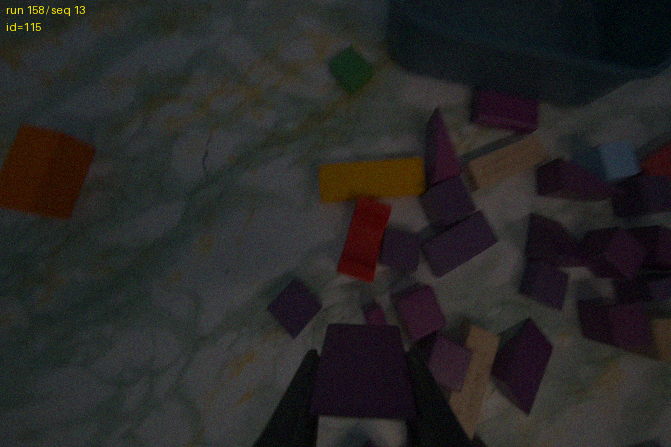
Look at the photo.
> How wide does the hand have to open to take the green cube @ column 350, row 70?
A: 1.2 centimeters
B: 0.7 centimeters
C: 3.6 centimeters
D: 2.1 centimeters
C
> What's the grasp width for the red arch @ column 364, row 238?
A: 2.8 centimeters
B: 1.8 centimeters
A
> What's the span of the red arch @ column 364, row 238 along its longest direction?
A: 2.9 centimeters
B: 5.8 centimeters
B
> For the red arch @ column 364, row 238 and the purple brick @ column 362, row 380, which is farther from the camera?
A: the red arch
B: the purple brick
A
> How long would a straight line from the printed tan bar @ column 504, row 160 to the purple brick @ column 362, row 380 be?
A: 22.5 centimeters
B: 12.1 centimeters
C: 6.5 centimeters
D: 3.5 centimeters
A
